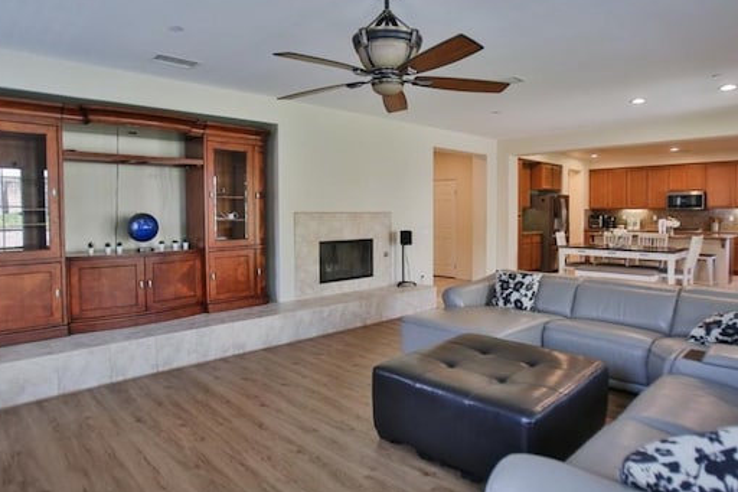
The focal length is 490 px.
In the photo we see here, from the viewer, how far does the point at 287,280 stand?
5898mm

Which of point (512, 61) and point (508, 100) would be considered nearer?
point (512, 61)

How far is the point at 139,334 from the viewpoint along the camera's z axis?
4566mm

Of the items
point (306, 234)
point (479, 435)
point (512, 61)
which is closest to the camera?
point (479, 435)

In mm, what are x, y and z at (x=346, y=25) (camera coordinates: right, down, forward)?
(-150, -1514, 3337)

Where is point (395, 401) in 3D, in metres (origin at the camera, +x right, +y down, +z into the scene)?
(0.16, 0.91, 2.91)

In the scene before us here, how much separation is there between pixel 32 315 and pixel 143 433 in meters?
1.75

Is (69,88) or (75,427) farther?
(69,88)

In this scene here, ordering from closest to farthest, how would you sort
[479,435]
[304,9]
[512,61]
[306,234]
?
[479,435]
[304,9]
[512,61]
[306,234]

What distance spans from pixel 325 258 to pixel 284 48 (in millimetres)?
3001

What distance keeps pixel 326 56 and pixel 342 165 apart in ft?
7.74

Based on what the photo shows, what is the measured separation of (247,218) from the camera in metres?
5.57

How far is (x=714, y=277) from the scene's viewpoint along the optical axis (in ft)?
27.8

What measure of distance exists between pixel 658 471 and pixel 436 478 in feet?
4.92

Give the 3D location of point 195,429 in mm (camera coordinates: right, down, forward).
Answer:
(-1137, 1200, 3348)

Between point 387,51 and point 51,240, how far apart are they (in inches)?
135

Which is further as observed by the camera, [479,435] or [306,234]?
[306,234]

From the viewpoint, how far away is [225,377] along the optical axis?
4348 millimetres

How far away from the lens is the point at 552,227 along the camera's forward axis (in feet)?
32.9

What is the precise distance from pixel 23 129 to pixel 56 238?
3.03 feet

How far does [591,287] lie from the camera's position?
4468mm

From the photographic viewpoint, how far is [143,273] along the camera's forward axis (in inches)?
193

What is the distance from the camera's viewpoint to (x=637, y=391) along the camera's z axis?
363cm
